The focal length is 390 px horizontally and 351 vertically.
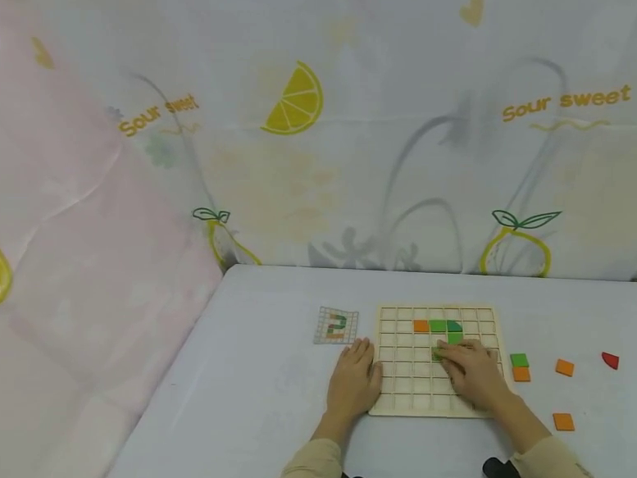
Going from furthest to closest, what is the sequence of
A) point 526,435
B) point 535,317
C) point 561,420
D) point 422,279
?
point 422,279 → point 535,317 → point 561,420 → point 526,435

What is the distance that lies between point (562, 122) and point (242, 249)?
621 millimetres

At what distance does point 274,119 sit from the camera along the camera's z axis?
59.2cm

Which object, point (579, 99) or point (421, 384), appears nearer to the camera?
point (579, 99)

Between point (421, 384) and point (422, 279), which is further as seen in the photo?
point (422, 279)

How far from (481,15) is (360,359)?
1.754 ft

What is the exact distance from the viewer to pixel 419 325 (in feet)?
2.136

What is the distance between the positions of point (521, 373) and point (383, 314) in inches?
10.11

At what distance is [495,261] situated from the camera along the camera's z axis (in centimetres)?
68.8

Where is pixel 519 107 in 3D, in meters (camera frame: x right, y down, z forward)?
(0.272, -0.201, 0.490)

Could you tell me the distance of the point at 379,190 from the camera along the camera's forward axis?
63.9 cm

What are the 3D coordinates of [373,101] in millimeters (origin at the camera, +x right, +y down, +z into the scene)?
(78, -211, 540)

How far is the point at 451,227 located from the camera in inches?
25.97

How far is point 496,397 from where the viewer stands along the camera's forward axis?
473mm

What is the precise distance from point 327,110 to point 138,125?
29.8 cm

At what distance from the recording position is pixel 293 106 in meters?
0.575

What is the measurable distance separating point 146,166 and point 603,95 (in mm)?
679

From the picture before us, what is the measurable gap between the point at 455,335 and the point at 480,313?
2.75 inches

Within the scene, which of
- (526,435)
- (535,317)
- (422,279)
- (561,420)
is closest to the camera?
(526,435)

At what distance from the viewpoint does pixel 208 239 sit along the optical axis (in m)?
0.827

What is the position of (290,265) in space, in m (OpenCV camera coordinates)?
(-0.052, 0.060, 0.816)

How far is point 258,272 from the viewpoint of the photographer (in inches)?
32.62

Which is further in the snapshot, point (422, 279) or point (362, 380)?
point (422, 279)
